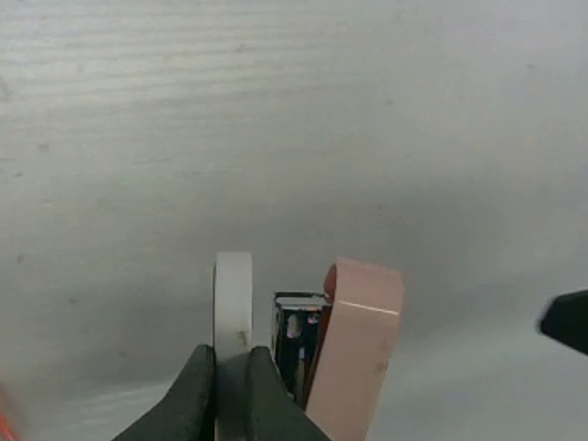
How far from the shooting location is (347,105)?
9.55 inches

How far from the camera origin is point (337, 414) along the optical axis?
0.467 feet

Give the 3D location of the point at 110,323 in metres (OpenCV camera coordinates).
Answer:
(-0.058, 0.033, 0.205)

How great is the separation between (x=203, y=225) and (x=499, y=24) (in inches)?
5.79

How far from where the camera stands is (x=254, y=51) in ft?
0.74

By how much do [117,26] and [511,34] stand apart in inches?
6.26

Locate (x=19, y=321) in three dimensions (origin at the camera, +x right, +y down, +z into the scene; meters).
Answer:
(-0.083, 0.030, 0.192)

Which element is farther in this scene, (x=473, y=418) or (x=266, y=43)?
(x=473, y=418)

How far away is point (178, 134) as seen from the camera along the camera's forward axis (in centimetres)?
21.4

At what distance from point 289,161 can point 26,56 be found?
0.09 m

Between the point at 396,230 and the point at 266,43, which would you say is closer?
the point at 266,43

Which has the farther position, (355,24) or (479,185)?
(479,185)

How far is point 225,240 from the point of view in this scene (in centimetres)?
22.2

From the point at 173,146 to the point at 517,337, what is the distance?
0.560 feet

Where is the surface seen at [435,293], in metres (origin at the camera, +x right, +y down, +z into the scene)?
(0.056, 0.029, 0.264)

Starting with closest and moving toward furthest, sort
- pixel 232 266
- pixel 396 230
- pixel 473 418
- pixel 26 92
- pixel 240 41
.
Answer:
pixel 232 266, pixel 26 92, pixel 240 41, pixel 396 230, pixel 473 418

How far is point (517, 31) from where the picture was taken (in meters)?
0.28

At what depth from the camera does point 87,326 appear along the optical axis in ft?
0.66

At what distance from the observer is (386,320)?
139mm

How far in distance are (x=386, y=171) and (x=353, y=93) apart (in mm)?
31

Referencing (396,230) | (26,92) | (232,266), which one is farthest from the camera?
(396,230)

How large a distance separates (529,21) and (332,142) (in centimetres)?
10.6

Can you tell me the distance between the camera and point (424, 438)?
264mm
